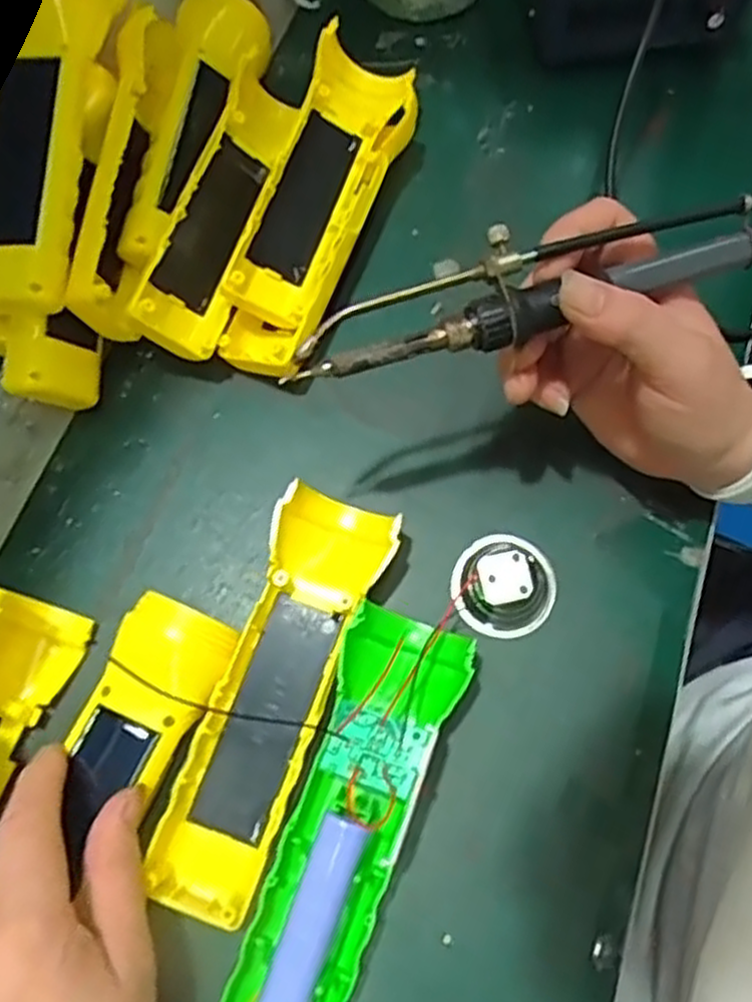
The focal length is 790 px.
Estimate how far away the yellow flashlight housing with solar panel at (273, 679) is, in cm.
31.9
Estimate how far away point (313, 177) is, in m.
0.381
